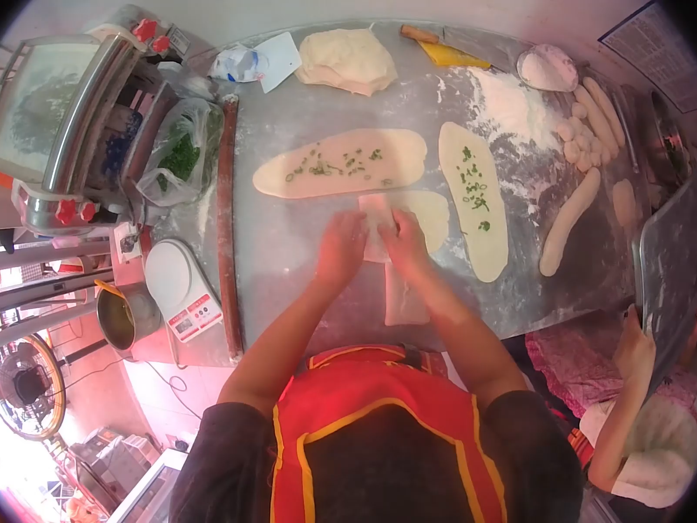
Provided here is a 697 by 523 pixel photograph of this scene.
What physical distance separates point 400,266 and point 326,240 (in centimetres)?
11.8

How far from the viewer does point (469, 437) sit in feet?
0.611

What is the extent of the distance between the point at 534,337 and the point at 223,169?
94.2cm

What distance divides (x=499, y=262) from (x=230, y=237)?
550 millimetres

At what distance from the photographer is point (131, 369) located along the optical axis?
129.7cm

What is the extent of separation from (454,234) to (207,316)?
0.533 metres

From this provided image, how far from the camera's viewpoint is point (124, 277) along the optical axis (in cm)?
51.7

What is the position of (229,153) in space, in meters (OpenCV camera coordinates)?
(-0.233, -0.213, 0.458)

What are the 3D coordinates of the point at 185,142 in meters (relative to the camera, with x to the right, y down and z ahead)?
(-0.356, -0.264, 0.467)

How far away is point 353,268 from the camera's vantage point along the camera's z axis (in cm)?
41.0

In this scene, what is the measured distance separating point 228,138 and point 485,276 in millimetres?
590

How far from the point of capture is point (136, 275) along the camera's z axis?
53.9 centimetres

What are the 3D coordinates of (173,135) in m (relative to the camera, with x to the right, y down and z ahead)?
(-0.351, -0.257, 0.410)

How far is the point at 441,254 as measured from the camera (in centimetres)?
49.6

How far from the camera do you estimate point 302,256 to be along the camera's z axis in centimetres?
49.7

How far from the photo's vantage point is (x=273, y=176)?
48.1 centimetres

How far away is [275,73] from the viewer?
1.466 ft

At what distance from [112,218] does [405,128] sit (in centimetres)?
57.1
